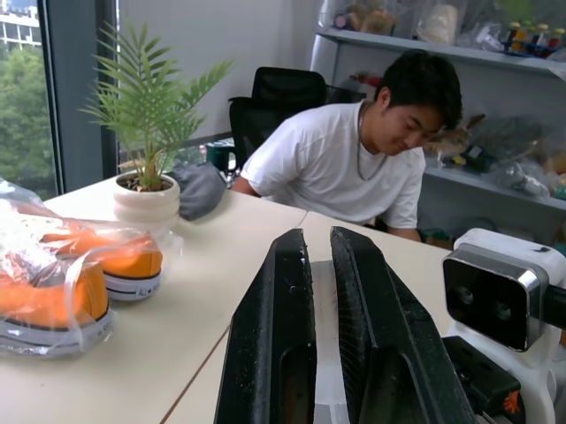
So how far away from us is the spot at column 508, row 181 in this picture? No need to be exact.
1397mm
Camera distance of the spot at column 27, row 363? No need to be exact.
281mm
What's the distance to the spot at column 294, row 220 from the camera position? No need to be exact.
648mm
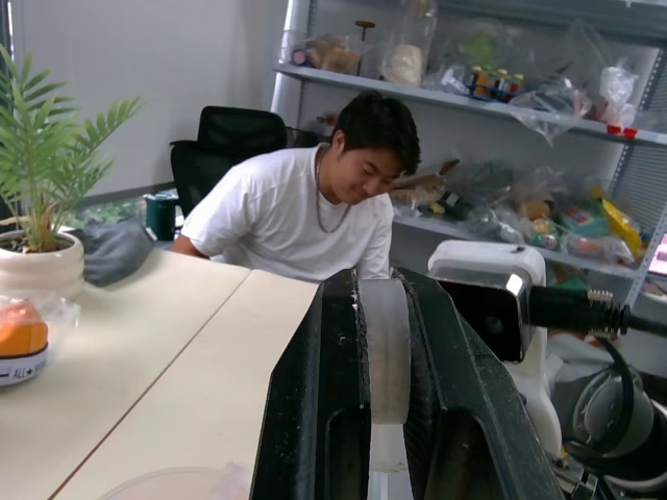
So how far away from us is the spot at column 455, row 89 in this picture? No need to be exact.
1465mm
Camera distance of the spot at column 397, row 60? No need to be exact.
1493mm
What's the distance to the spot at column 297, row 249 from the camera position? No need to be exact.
1082mm
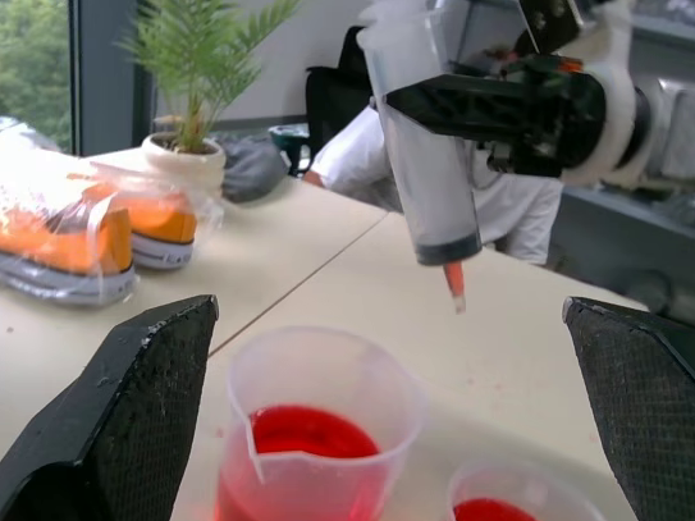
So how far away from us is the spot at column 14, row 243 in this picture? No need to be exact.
373mm
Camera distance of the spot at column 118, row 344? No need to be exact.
72mm
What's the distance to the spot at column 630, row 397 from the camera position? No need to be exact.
77mm
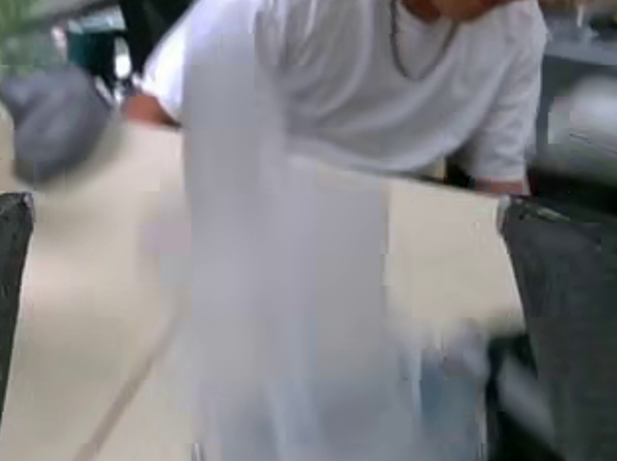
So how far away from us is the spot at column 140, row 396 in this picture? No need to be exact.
406mm
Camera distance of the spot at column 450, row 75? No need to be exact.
1096mm
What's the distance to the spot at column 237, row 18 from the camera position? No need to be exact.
950mm
